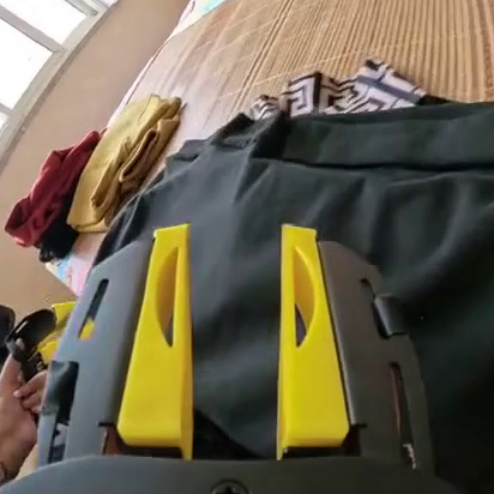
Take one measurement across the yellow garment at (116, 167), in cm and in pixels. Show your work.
Actual size ≈ 37.0 cm
Edges: (76, 230), (162, 98)
Size in pixels = √((162 − 76)² + (230 − 98)²) = 158 px
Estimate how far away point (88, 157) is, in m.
0.853
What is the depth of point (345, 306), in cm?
8.4
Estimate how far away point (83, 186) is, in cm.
79.4
